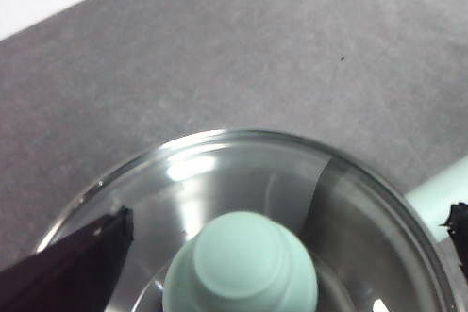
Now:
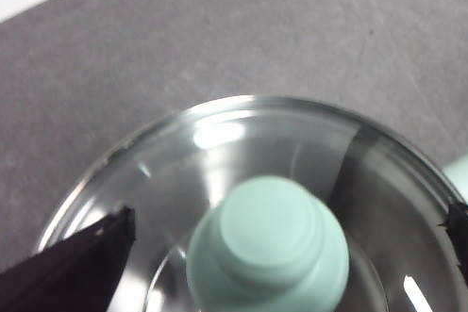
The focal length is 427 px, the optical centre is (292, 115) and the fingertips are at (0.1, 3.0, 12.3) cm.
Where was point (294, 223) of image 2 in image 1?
[263, 256]
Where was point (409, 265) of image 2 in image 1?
[377, 287]
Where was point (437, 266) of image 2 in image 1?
[404, 288]
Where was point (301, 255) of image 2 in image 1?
[271, 286]
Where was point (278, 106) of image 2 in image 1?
[252, 138]
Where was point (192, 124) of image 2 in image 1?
[167, 159]
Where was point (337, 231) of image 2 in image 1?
[305, 260]
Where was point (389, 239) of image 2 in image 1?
[358, 265]
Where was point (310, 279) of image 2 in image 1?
[280, 308]
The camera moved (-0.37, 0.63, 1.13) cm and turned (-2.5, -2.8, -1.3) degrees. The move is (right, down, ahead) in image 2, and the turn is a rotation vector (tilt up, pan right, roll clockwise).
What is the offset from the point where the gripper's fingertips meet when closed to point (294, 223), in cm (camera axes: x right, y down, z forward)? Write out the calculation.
In image 1: (263, 256)
Lens distortion: small
Without the rotation = (263, 256) rotated by (2.5, 2.8, 1.3) degrees = (281, 235)
Parallax in x = 281 − 294 = -13 px
Pixels from centre = 281 − 292 = -11 px
Depth = (focal length × move right − pixels from centre × move ahead) / parallax = (427 × (-0.37) − (-11) × 1.13) / (-13) = (-157.99 − (-12.43)) / (-13) = -145.56 / (-13) = 11.2 cm
Right of the camera = (x − centre x) × depth / focal length = (294 − 292) × 11.2 / 427 = 0.1 cm
Down from the camera = (y − centre y) × depth / focal length = (223 − 115) × 11.2 / 427 = 2.8 cm
From the fingertips = (right, down, depth) − fingertips = (0.1, 2.8, 11.2) − (0.1, 3.0, 12.3) = (0.0, -0.2, -1.1) cm
Would closing now pinch that exact spot? yes
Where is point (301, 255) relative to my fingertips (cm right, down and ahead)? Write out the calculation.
In image 1: (271, 286)
Lens distortion: small
Without the rotation = (271, 286) rotated by (2.5, 2.8, 1.3) degrees = (288, 264)
Parallax in x = 288 − 301 = -13 px
Pixels from centre = 288 − 292 = -4 px
Depth = (focal length × move right − pixels from centre × move ahead) / parallax = (427 × (-0.37) − (-4) × 1.13) / (-13) = (-157.99 − (-4.52)) / (-13) = -153.47 / (-13) = 11.8 cm
Right of the camera = (x − centre x) × depth / focal length = (301 − 292) × 11.8 / 427 = 0.2 cm
Down from the camera = (y − centre y) × depth / focal length = (255 − 115) × 11.8 / 427 = 3.9 cm
From the fingertips = (right, down, depth) − fingertips = (0.2, 3.9, 11.8) − (0.1, 3.0, 12.3) = (0.1, 0.9, -0.5) cm
Would closing now pinch that exact spot? yes
